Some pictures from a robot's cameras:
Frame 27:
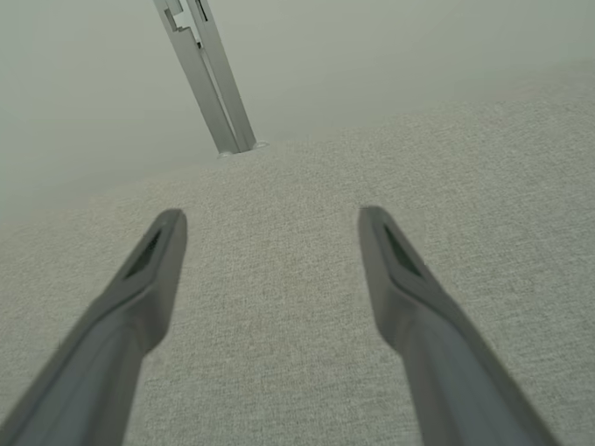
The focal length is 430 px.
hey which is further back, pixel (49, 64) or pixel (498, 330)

Pixel (49, 64).

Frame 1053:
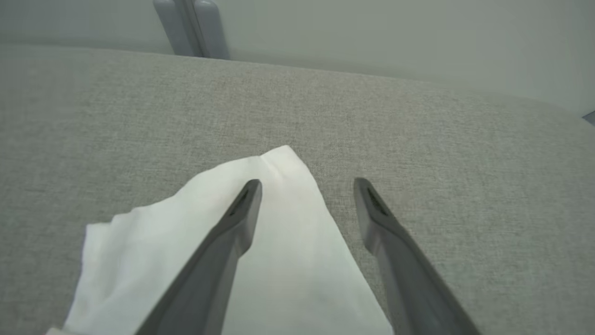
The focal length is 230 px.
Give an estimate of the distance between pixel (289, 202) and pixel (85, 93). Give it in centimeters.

16.4 cm.

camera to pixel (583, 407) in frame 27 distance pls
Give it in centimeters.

19.6 cm.

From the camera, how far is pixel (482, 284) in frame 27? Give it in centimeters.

25.1 cm.

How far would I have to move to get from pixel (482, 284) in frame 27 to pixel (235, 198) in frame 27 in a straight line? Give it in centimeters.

21.4 cm.

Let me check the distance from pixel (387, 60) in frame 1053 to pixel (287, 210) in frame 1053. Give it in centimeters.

39.9 cm.

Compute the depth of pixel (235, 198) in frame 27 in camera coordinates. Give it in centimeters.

38.6 cm.

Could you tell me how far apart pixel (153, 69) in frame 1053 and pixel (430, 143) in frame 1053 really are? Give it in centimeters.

22.8 cm.

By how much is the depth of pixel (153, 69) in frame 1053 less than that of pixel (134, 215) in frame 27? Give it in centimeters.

23.1 cm.

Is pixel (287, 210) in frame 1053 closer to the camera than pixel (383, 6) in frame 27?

Yep.

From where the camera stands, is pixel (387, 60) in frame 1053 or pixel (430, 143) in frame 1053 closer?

Pixel (430, 143) in frame 1053.

